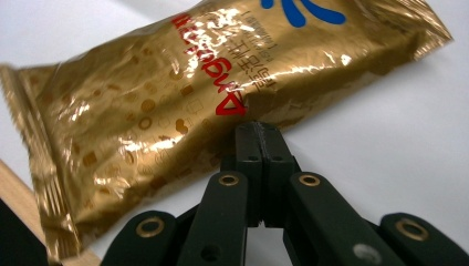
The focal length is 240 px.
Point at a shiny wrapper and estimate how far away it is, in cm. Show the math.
Pixel: (183, 100)
Opposite edges: (29, 163), (448, 32)
Size in pixels = √((448 − 29)² + (163 − 32)²) = 439 px
True size ≈ 21.0 cm
Distance = focal length × true size / size in pixels = 240 × 21.0 / 439 = 11.5 cm
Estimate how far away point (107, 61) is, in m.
0.123
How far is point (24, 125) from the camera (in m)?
0.111
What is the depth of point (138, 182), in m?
0.096
